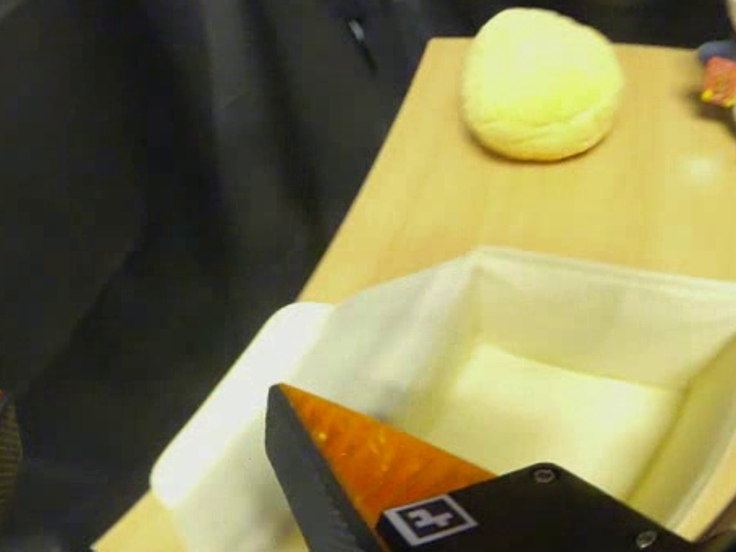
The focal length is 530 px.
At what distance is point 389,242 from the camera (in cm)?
54.9

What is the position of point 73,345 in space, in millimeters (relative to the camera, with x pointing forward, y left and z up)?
(649, 392, -124)

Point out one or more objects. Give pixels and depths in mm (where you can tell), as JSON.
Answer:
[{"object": "round yellow plush", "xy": [541, 84], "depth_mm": 452}, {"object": "wooden table", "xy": [639, 201]}, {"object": "storage box", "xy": [714, 339]}]

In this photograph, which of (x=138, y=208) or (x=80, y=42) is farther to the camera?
(x=138, y=208)

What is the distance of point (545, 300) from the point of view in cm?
32.3

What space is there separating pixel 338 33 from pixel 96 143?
1.544 feet

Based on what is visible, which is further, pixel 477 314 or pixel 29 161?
pixel 29 161

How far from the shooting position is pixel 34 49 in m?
0.47

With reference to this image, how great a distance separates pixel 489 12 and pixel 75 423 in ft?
3.23

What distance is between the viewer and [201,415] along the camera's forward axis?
48.9cm

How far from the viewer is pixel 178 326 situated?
0.82 m

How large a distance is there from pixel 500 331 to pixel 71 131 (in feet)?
1.79

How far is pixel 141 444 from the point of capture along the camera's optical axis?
32.44 inches

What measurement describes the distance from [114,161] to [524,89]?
51.4 centimetres

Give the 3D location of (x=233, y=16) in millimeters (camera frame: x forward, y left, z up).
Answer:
(664, 169, 425)

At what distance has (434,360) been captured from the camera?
339 millimetres

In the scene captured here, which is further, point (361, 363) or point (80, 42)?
point (80, 42)

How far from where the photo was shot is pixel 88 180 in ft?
1.95
